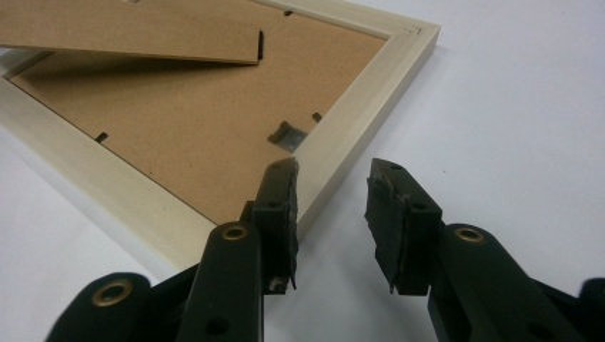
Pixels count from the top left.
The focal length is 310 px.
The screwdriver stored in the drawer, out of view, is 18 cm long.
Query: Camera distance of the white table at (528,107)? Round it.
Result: 18 cm
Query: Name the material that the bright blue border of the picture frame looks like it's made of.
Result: The frame's border is not bright blue but pale cream, and it looks like wood.
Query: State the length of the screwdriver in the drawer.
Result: 18 cm
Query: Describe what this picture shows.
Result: A black two-fingered gripper is positioned at the corner of a pale wooden picture frame lying with its brown backing up on a white surface.
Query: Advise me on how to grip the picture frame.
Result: Grip its wooden border gently.
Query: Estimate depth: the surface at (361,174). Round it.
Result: 16 cm
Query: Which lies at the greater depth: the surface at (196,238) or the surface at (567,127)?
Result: The surface at (567,127)
